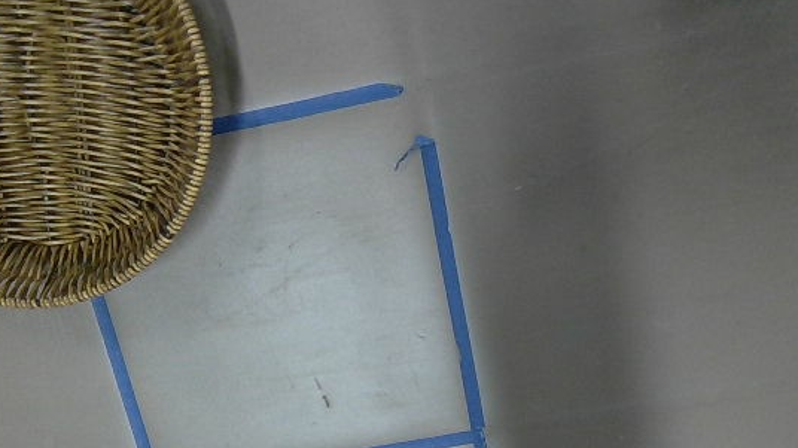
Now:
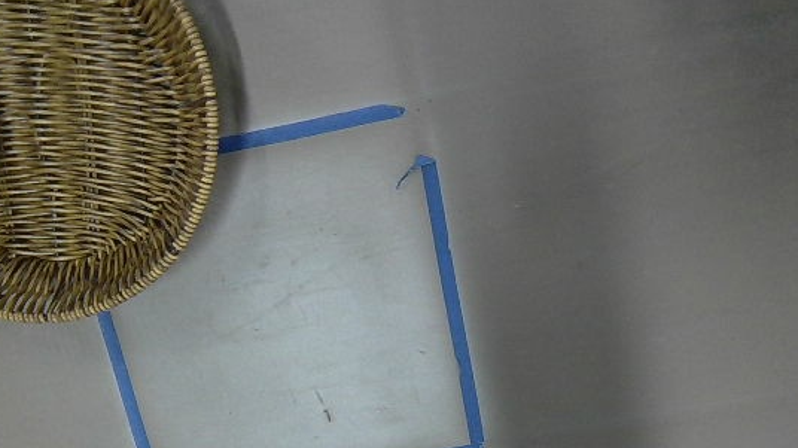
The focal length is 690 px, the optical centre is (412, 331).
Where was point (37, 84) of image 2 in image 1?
[27, 63]
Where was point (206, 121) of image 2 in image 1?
[199, 100]
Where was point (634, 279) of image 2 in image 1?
[638, 262]
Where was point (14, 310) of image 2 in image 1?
[6, 295]
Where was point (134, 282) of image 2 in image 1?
[128, 266]
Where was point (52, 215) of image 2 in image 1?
[44, 198]
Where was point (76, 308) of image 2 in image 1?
[69, 293]
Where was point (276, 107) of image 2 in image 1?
[271, 86]
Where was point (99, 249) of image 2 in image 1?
[92, 233]
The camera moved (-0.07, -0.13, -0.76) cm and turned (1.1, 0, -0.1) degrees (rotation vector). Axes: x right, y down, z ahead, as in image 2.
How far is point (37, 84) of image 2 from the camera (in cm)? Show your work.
In image 1: (27, 63)
Lens distortion: small
Corrected for the turn = (27, 63) rotated by (-1.1, 0, 0.1) degrees = (30, 77)
Shift in x = 30 - 37 = -7 px, too small to triangulate
Estimated depth ≈ 42.9 cm
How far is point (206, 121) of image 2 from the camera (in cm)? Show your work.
In image 1: (199, 100)
Lens distortion: small
Corrected for the turn = (199, 100) rotated by (-1.1, 0, 0.1) degrees = (201, 114)
Shift in y = 114 - 121 = -7 px, too small to triangulate
Estimated depth ≈ 40.2 cm
